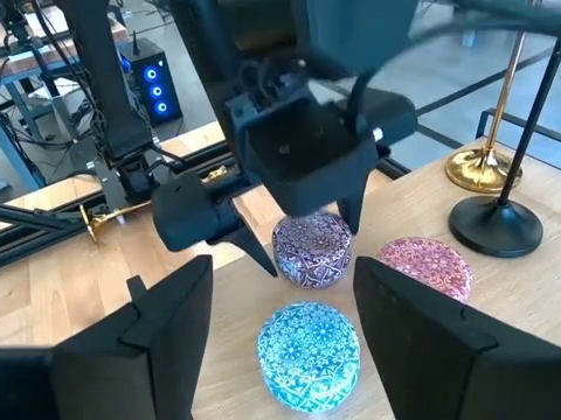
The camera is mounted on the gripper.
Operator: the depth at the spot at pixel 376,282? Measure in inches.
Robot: 3.6 inches
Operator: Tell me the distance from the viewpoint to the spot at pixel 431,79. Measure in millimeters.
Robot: 2741 millimeters
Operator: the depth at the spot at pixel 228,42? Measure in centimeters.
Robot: 20.3 centimeters
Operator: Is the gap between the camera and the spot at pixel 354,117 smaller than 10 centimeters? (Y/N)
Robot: N
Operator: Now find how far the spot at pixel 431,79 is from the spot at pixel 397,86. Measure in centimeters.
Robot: 25.1 centimeters
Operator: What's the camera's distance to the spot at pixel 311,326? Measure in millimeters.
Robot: 238 millimeters
